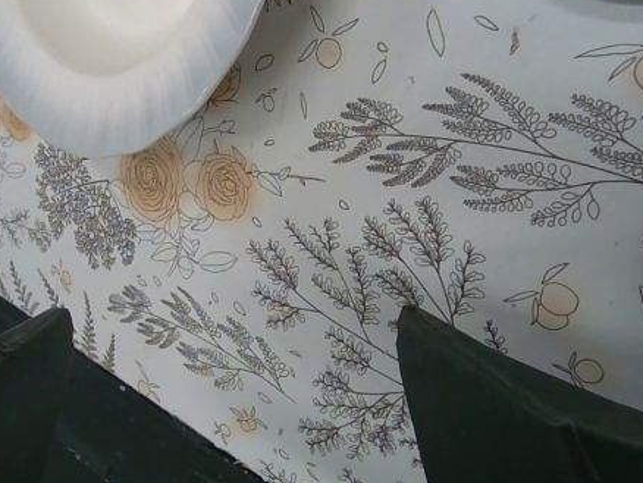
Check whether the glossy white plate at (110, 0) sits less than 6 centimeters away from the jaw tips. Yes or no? No.
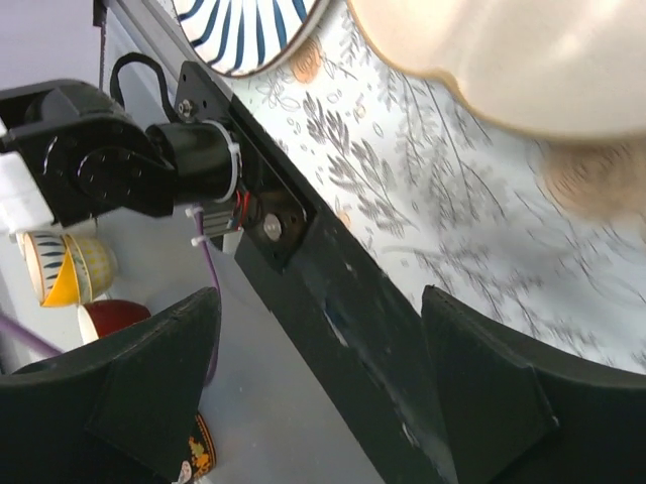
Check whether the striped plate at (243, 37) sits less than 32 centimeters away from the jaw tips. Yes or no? Yes.
